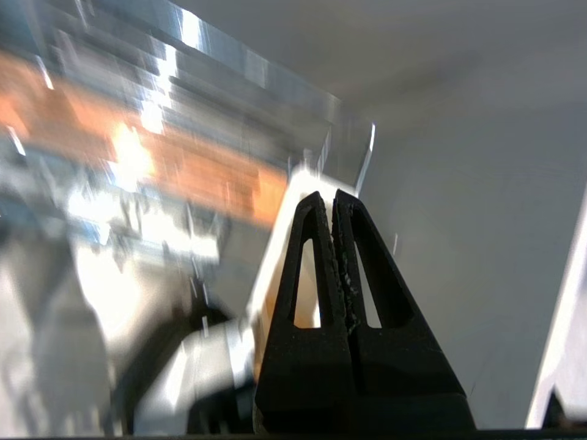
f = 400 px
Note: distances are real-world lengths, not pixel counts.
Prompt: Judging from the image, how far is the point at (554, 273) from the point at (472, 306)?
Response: 59 millimetres

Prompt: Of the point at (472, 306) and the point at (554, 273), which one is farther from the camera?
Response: The point at (472, 306)

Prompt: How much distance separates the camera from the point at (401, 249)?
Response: 362 millimetres

